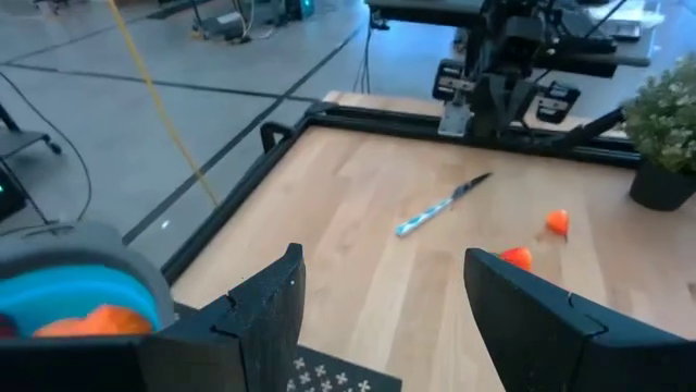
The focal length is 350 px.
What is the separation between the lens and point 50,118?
9.294 ft

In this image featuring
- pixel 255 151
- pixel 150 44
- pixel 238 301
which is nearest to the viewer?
pixel 238 301

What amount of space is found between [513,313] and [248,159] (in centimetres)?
229.1

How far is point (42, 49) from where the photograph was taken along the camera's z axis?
13.281 ft

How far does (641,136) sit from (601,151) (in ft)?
0.522

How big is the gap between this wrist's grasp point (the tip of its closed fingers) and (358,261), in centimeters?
38.4

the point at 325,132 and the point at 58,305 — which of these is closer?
the point at 58,305

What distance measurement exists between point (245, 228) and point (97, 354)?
533 millimetres

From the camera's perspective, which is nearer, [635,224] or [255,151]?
[635,224]

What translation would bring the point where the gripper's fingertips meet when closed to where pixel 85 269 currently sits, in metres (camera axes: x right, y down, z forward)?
(-0.193, 0.029, 0.130)

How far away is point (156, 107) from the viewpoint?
290.5cm

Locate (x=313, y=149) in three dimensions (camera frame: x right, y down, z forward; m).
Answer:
(-0.075, -0.100, 0.711)

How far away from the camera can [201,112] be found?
2.795 metres

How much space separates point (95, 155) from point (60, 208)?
55.8 cm

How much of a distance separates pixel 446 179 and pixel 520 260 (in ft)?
0.688

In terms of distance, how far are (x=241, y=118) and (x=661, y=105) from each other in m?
2.612

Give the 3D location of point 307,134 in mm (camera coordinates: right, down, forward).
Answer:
(-94, -140, 757)

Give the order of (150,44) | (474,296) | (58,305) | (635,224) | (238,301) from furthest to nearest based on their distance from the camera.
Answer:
1. (150,44)
2. (635,224)
3. (58,305)
4. (474,296)
5. (238,301)

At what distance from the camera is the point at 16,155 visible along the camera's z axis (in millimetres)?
2411

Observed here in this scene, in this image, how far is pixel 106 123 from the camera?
2710 mm

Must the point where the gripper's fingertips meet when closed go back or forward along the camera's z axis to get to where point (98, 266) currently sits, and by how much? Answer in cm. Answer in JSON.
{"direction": "forward", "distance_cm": 12.8}

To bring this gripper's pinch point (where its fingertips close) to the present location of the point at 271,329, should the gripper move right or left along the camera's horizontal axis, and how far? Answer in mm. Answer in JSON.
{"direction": "left", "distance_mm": 27}

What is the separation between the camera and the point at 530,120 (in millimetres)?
724

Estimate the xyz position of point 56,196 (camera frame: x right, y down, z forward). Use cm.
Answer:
(-172.3, -1.8, 203.6)

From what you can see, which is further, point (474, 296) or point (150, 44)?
point (150, 44)

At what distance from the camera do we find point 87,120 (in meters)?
2.772

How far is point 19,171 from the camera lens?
225.8 centimetres
